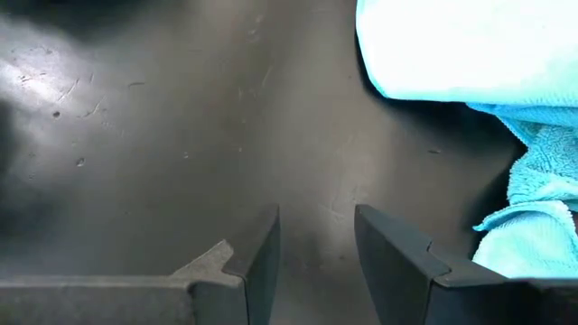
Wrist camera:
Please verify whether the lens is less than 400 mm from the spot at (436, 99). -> Yes.
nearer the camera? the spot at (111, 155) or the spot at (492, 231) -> The spot at (492, 231) is closest.
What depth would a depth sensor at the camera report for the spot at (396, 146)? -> Its depth is about 203 mm.
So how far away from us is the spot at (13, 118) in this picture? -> Roughly 222 mm from the viewpoint.
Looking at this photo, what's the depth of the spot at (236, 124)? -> Roughly 212 mm from the viewpoint.
